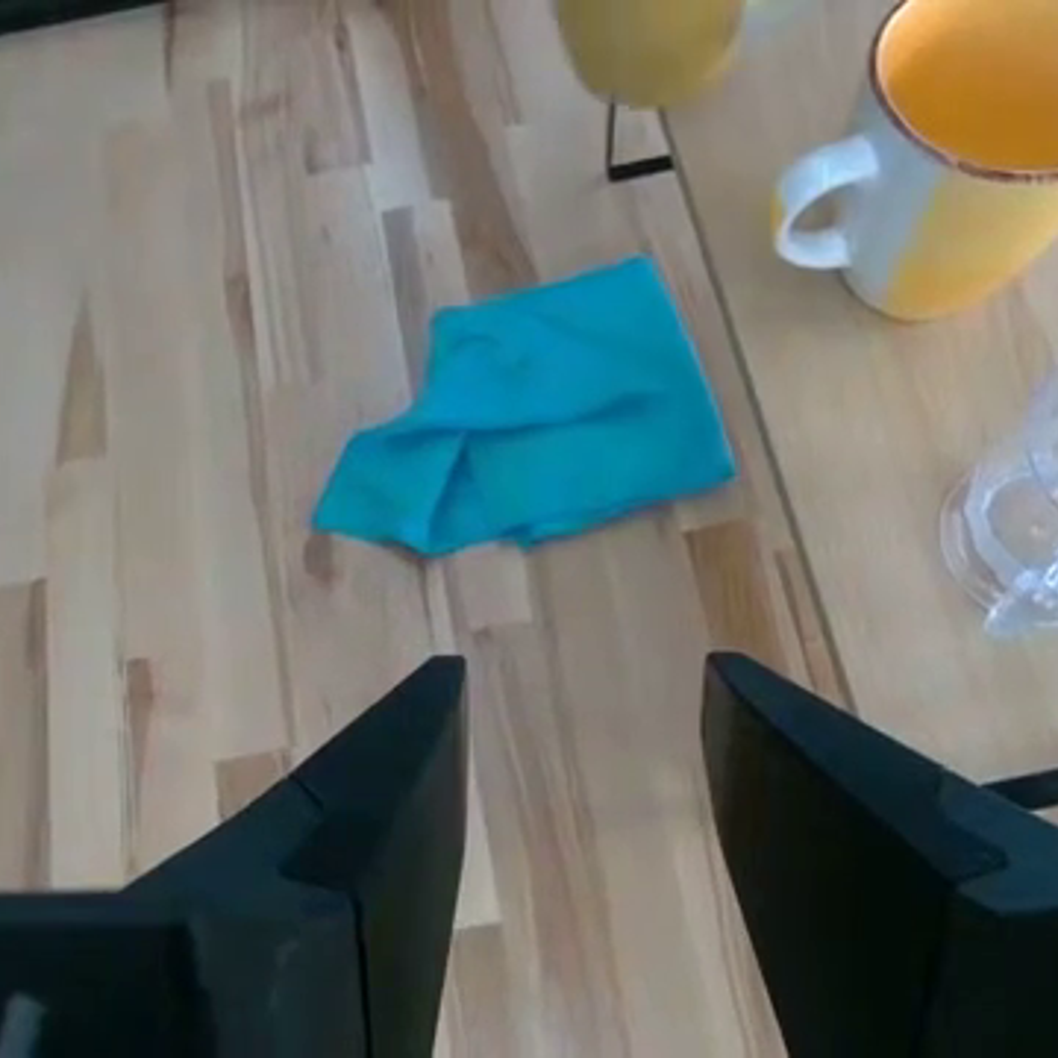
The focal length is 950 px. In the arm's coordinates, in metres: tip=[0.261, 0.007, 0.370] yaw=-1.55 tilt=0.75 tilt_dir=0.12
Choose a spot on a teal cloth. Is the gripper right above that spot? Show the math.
Teal cloth: at (556, 436)
Where the gripper would land: (601, 869)
Error right in the picture ≈ -0.017 m
Error up in the picture ≈ 0.226 m
Picture right, in the arm's axes = (cos(yaw), sin(yaw)) = (cos(-1.55), sin(-1.55)) = (0.021, -1.000)
Picture up, in the arm's axes = (-sin(yaw), cos(yaw)) = (1.000, 0.021)
Move = error right × picture right + error up × picture up = -0.017 × (0.021, -1.000) + 0.226 × (1.000, 0.021) = (0.226, 0.022) m
New position = tip + move = (0.261, 0.007) + (0.226, 0.022) = (0.487, 0.029) m
Distance to move = √(0.226² + 0.022²) = 0.227 m
Lined up (within 0.02 m)? 0.227 ≥ 0.02, so no
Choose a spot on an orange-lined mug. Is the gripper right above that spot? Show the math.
Orange-lined mug: at (1000, 116)
Where the gripper would land: (601, 869)
Error right in the picture ≈ 0.149 m
Error up in the picture ≈ 0.240 m
Picture right, in the arm's axes = (cos(yaw), sin(yaw)) = (cos(-1.55), sin(-1.55)) = (0.021, -1.000)
Picture up, in the arm's axes = (-sin(yaw), cos(yaw)) = (1.000, 0.021)
Move = error right × picture right + error up × picture up = 0.149 × (0.021, -1.000) + 0.240 × (1.000, 0.021) = (0.243, -0.144) m
New position = tip + move = (0.261, 0.007) + (0.243, -0.144) = (0.504, -0.137) m
Distance to move = √(0.243² + (-0.144)²) = 0.282 m
Lined up (within 0.02 m)? 0.282 ≥ 0.02, so no
